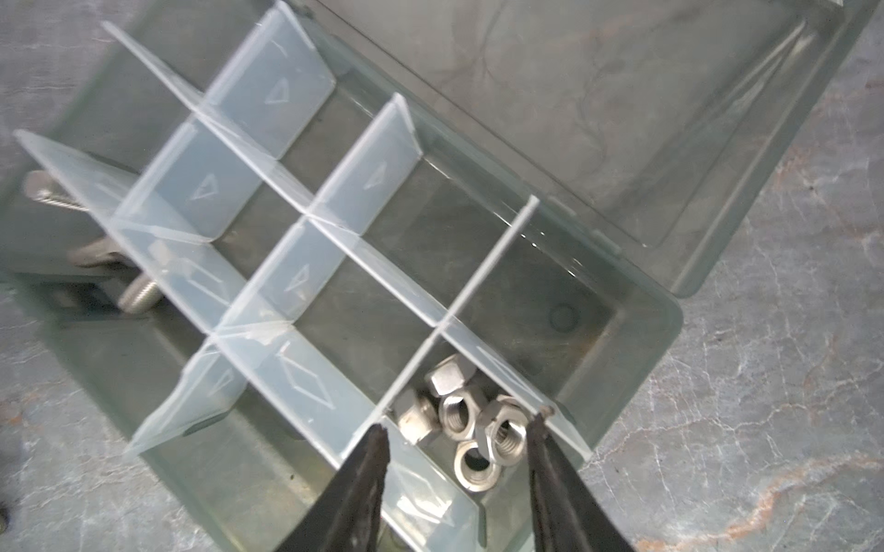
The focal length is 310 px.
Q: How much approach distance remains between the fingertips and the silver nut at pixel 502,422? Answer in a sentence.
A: Only counting the approach direction, the silver nut at pixel 502,422 is forward of the fingertip plane by 4.4 centimeters.
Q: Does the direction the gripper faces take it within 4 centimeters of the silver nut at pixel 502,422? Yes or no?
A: no
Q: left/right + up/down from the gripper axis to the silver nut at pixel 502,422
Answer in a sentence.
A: Move the gripper 2.6 centimeters to the right and 4.4 centimeters down.
